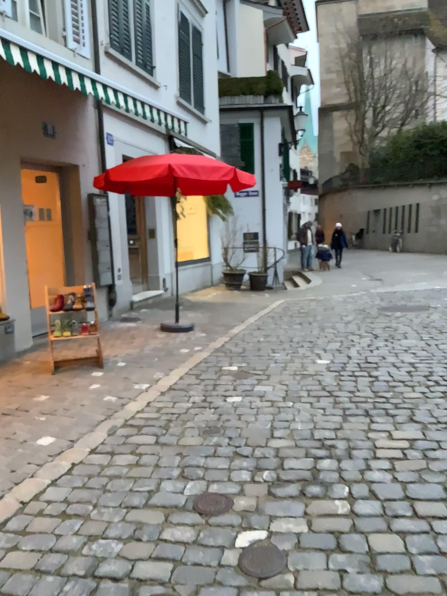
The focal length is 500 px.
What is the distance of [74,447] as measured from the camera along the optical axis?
3.06m

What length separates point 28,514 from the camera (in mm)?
2383

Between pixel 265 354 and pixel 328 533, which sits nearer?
pixel 328 533

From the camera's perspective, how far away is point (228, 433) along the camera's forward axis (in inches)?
126

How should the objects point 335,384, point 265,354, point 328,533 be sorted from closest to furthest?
point 328,533, point 335,384, point 265,354

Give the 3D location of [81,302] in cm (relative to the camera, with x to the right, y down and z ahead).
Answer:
(-136, 11, 482)

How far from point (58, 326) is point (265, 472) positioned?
107 inches

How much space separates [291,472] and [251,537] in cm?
58

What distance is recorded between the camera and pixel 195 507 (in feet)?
7.79

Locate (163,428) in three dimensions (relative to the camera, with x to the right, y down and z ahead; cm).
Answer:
(-40, 91, 331)

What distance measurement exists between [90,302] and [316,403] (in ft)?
7.93

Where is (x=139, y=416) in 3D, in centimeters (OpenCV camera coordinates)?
(-58, 88, 352)

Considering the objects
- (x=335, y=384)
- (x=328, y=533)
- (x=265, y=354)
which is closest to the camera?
(x=328, y=533)

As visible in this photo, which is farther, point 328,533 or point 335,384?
point 335,384

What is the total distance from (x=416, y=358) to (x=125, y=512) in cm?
317

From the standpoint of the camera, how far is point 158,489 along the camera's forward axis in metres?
2.56

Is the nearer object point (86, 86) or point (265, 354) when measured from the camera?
point (86, 86)

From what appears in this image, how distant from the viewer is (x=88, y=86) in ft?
14.0

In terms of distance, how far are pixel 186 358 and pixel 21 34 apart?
2975 mm

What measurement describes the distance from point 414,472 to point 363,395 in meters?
1.18

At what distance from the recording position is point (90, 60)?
4496mm

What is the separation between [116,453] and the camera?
2969 mm

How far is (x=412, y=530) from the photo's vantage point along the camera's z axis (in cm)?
208
